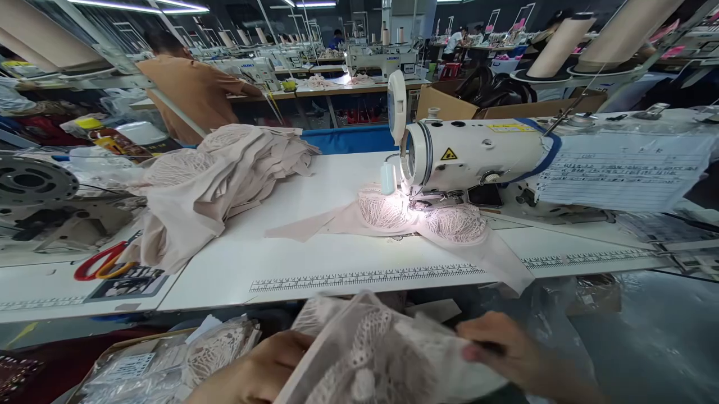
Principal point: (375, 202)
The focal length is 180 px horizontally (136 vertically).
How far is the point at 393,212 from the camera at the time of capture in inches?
15.38

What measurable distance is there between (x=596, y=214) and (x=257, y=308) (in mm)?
1120

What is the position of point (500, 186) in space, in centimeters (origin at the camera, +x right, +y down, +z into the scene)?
(32.9, -5.5, 46.7)

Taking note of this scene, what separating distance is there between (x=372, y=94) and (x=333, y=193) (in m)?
1.671

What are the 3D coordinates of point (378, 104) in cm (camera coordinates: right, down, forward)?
(2.2, -110.9, 151.3)

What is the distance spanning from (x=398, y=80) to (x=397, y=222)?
1.009 feet

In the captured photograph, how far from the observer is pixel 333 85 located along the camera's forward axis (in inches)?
54.60

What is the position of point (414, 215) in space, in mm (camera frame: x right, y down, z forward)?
(86, 39, 402)

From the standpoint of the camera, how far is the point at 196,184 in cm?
32.8

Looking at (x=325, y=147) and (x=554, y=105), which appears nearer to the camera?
(x=554, y=105)

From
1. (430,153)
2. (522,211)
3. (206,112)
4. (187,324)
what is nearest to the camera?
(430,153)

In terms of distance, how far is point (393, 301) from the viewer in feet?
1.316

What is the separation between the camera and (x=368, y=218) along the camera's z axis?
1.303 feet

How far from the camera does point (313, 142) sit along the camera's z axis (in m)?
0.817

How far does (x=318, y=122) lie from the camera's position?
258.5 centimetres

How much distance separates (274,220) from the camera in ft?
1.330

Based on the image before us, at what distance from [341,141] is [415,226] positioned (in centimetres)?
66.5

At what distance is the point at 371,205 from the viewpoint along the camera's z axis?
1.365 ft

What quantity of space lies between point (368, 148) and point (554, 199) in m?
0.706

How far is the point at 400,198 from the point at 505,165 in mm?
235

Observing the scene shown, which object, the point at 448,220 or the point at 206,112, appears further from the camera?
the point at 206,112

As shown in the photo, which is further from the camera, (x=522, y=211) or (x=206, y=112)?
(x=206, y=112)

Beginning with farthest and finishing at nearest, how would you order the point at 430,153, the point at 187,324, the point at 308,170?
the point at 187,324
the point at 308,170
the point at 430,153
